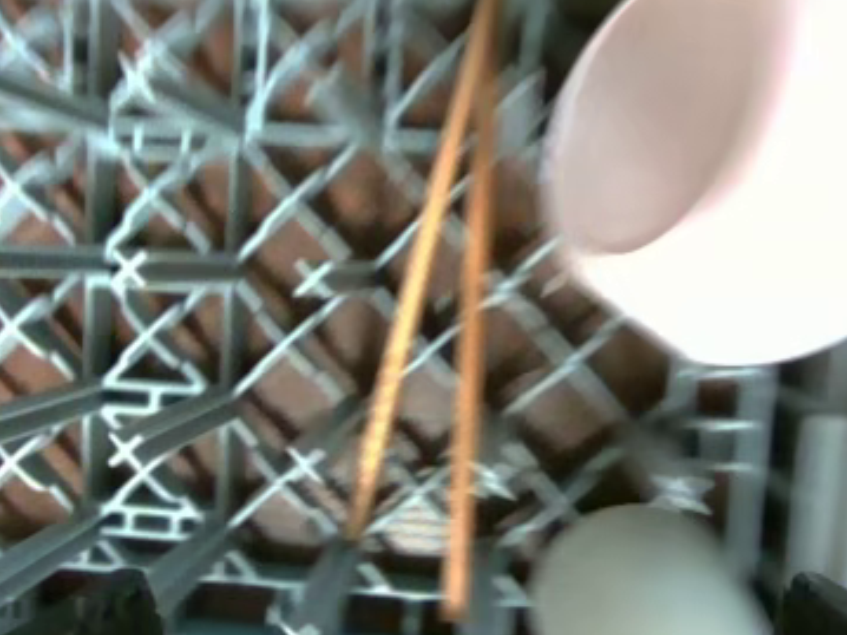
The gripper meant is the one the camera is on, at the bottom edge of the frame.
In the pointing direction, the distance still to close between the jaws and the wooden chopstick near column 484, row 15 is 8.9 in.
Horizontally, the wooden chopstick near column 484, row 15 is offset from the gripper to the right.
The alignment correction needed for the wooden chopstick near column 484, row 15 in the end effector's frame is 0.4 in to the right and 2.3 in up.
